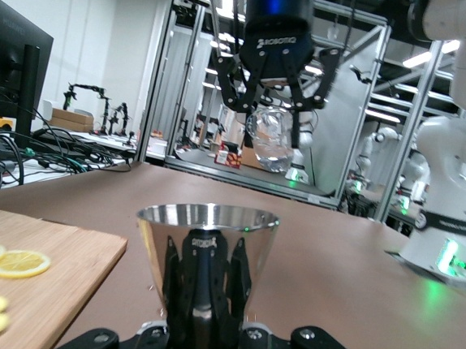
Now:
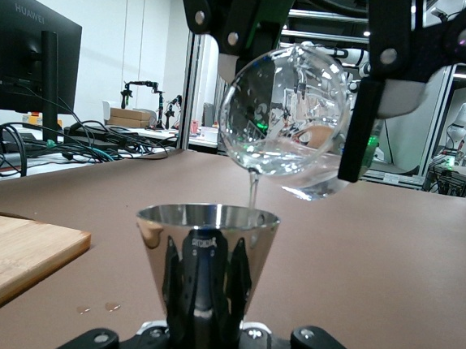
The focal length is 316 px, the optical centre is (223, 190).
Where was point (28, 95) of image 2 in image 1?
[3, 101]
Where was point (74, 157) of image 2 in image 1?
[50, 165]
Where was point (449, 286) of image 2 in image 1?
[356, 278]
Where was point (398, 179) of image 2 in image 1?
[319, 200]
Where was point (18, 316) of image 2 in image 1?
[115, 291]
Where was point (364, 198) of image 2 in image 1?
[297, 216]
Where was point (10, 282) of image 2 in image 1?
[104, 270]
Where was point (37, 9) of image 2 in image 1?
[20, 21]
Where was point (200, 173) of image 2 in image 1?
[167, 188]
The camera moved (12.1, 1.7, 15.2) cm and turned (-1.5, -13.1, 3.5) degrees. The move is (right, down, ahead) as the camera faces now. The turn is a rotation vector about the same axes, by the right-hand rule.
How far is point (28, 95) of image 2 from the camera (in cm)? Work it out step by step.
Match in image 1: (3, 101)
Lens distortion: small
With the camera's turn undone = (3, 101) rotated by (1.5, 13.1, -3.5) degrees = (91, 113)
Parallax in x = 91 - 28 = 63 px
Pixels from centre = 91 - 223 = -132 px
Depth = (focal length * move right - pixels from centre * move ahead) / parallax = (316 * 12.1 - (-132) * 15.2) / 63 = (3823.6 - (-2006.4)) / 63 = 5830 / 63 = 92.5 cm
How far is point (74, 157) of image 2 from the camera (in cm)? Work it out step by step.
Match in image 1: (50, 165)
Lens distortion: small
With the camera's turn undone = (50, 165) rotated by (1.5, 13.1, -3.5) degrees = (133, 167)
Parallax in x = 133 - 74 = 59 px
Pixels from centre = 133 - 223 = -90 px
Depth = (focal length * move right - pixels from centre * move ahead) / parallax = (316 * 12.1 - (-90) * 15.2) / 59 = (3823.6 - (-1368)) / 59 = 5191.6 / 59 = 88.0 cm
